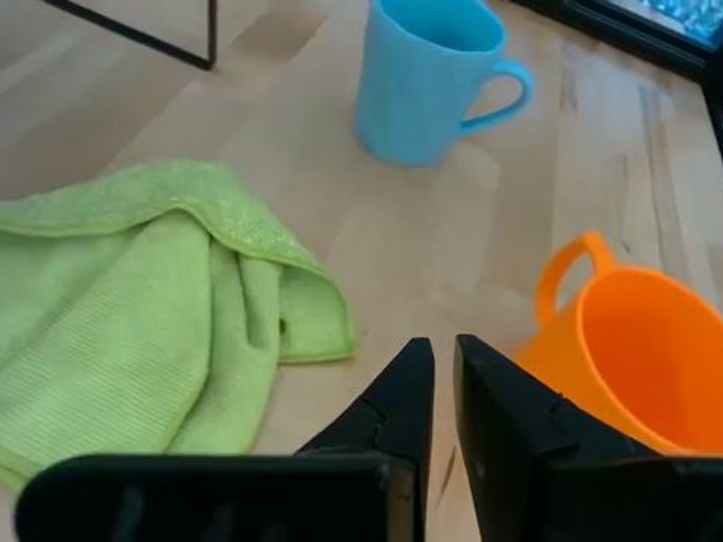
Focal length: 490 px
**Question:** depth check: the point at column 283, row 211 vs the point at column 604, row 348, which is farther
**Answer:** The point at column 283, row 211.

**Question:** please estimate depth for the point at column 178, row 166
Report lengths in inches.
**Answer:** ~10.5 inches.

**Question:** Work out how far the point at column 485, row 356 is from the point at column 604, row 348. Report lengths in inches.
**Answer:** ~7.2 inches.

